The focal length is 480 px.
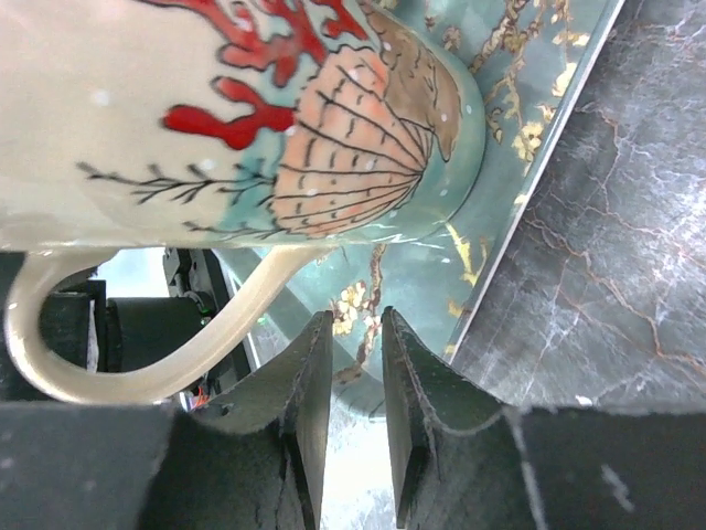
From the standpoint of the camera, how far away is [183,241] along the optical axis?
11.7 centimetres

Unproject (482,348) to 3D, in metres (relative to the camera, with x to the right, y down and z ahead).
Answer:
(0.045, 0.029, 0.165)

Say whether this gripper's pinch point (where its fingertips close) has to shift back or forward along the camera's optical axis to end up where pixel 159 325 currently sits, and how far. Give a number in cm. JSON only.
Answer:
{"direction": "forward", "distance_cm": 13.5}

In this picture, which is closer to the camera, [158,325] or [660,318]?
[660,318]

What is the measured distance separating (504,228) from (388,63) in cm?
5.8

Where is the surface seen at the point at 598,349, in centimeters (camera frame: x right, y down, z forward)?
(7.1, 2.4, 13.5)

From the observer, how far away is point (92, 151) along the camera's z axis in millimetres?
86

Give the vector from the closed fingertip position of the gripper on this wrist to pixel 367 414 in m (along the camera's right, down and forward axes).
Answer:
(0.005, 0.039, 0.031)

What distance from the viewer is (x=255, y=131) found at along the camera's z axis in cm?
10.1

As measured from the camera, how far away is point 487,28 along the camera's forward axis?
0.162m

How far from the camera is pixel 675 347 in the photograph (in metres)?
0.120

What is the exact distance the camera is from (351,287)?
0.215m

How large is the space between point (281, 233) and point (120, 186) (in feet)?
0.153

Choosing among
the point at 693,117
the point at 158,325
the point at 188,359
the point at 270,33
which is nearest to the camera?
the point at 270,33

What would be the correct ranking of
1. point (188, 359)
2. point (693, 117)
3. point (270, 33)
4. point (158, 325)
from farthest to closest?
point (158, 325) > point (188, 359) > point (693, 117) > point (270, 33)

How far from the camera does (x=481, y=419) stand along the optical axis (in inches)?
2.74

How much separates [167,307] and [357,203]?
205mm

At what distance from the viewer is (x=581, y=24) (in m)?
0.137

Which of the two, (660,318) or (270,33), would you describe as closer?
(270,33)

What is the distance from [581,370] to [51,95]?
0.144 m

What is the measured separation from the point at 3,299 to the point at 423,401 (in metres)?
0.133

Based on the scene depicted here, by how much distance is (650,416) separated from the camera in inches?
1.32

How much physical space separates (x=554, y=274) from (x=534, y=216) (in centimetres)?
2.0

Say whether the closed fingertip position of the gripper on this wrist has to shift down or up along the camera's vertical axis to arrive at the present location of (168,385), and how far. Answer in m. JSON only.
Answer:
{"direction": "down", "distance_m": 0.019}

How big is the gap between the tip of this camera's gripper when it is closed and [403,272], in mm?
47

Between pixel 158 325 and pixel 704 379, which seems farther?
pixel 158 325

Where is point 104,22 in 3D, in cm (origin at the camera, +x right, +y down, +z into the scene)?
(-4.1, -4.0, 7.9)
